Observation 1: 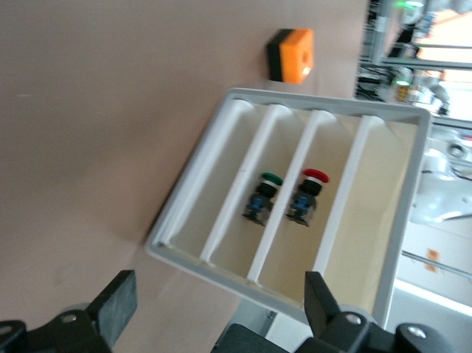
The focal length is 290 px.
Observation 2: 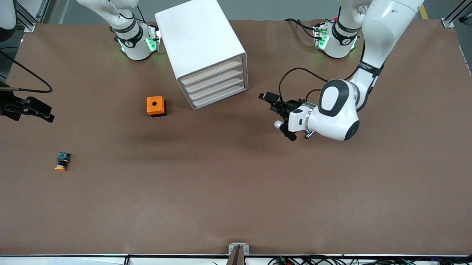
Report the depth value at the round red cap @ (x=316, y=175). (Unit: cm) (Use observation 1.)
Approx. 40.8 centimeters
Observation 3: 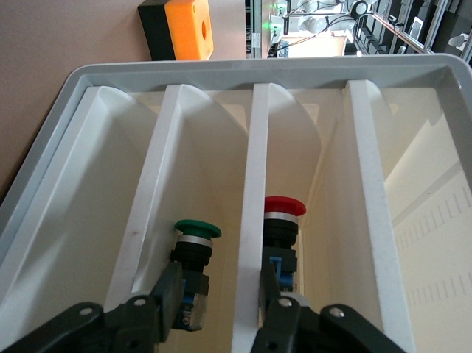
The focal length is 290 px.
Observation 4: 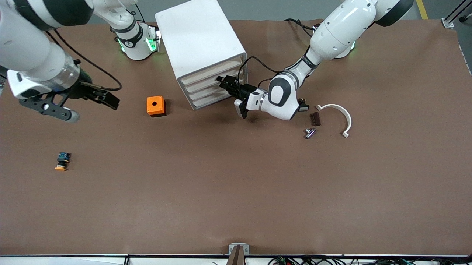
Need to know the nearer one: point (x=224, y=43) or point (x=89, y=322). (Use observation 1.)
Point (x=89, y=322)
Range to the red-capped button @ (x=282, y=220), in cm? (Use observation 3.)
Approx. 20.8 centimeters
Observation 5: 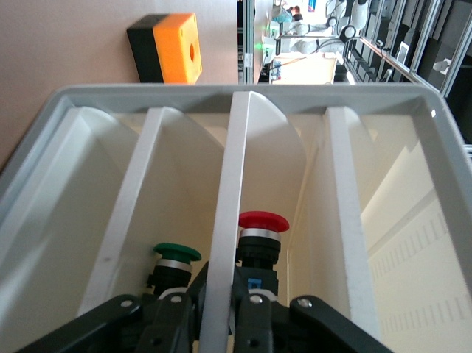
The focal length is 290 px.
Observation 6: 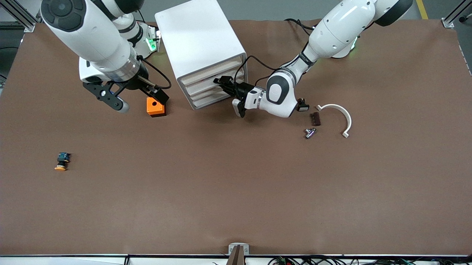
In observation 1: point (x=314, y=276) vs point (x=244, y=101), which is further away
Point (x=244, y=101)
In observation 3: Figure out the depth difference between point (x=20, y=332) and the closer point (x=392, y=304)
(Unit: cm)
Approx. 3.2 centimeters
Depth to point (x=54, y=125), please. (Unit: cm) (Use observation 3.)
Approx. 19.9 centimeters
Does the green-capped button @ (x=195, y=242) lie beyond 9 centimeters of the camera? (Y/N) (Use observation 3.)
Y
